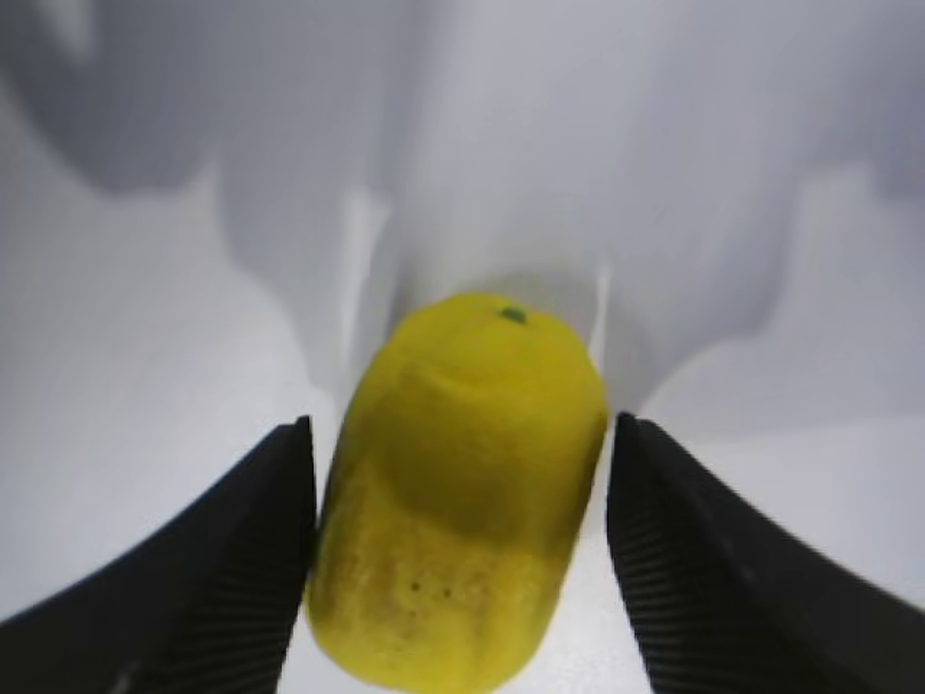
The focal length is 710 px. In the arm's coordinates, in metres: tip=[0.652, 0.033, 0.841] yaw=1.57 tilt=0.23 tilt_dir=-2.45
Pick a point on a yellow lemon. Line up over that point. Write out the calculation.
Yellow lemon: pixel (455, 493)
Spot straight below the gripper: (458, 469)
Offset right in the image ≈ 0.001 m
Offset up in the image ≈ 0.003 m
Image right, in the arm's axes = (cos(yaw), sin(yaw)) = (cos(1.57), sin(1.57)) = (0.001, 1.000)
Image up, in the arm's axes = (-sin(yaw), cos(yaw)) = (-1.000, 0.001)
Move = offset right · image right + offset up · image up = 0.001 · (0.001, 1.000) + 0.003 · (-1.000, 0.001) = (-0.003, 0.001) m
Goal = tip + move = (0.652, 0.033) + (-0.003, 0.001) = (0.649, 0.034) m
Length of the move = √((-0.003)² + 0.001²) = 0.003 m
Already lined up (within 0.02 m)? 0.003 < 0.02, so yes
